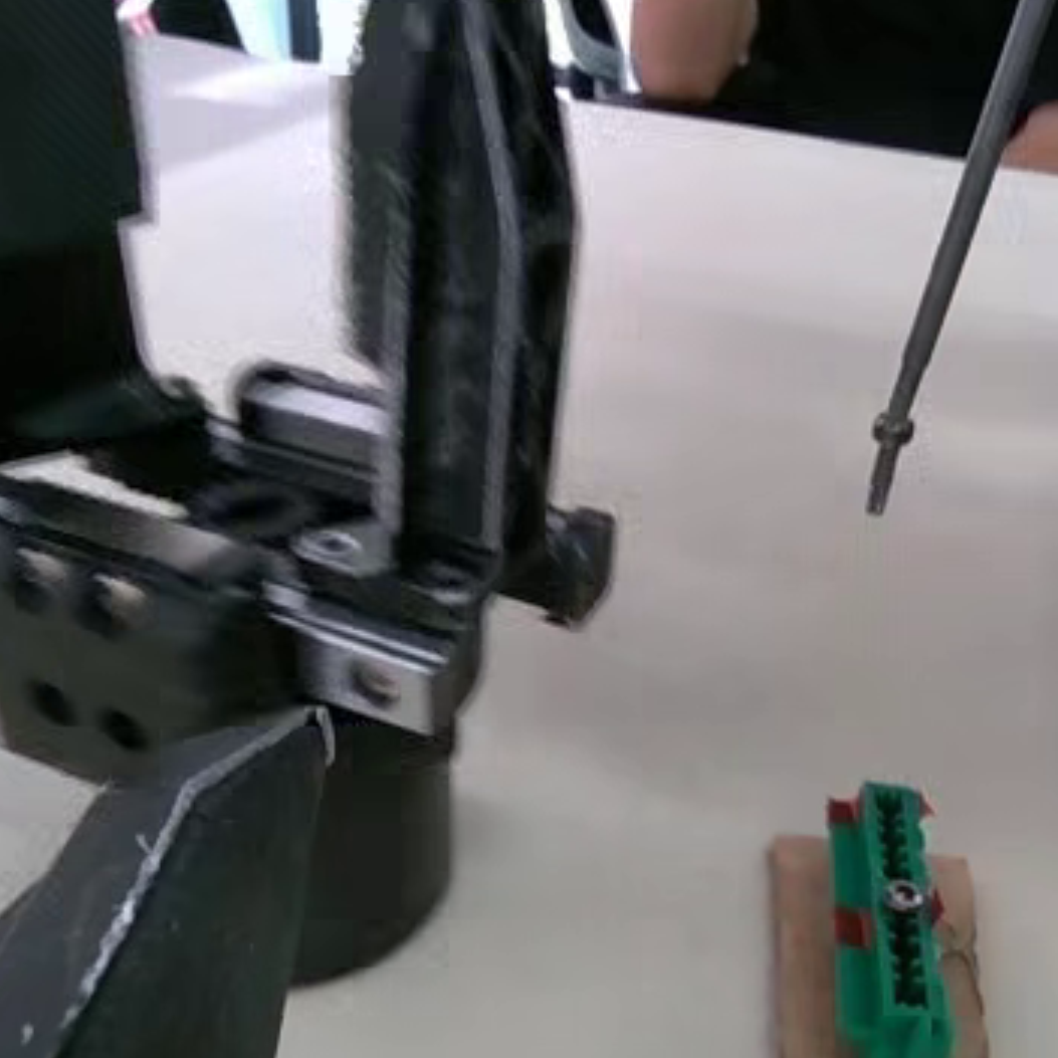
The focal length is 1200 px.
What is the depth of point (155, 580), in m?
0.119
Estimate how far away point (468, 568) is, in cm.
12.6
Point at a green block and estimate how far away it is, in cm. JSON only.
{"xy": [893, 1008], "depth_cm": 14.8}
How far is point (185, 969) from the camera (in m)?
0.071
